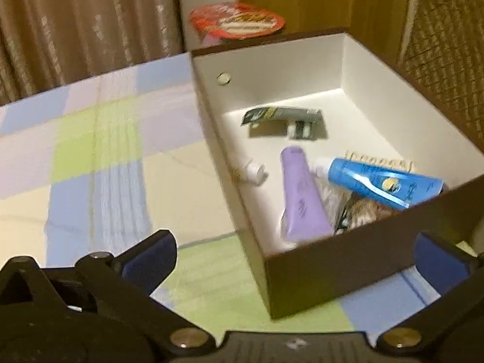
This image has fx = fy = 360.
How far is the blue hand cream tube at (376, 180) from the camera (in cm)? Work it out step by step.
Real size ≈ 3.4 cm
Edges: (373, 199), (380, 166)
Size in the image = √((380 - 373)² + (199 - 166)²) = 34 px
Distance from the camera = focal length × real size / size in the image = 360 × 3.4 / 34 = 36.0 cm
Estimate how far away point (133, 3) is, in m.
1.314
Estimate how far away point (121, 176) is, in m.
0.440
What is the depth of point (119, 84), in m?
0.611
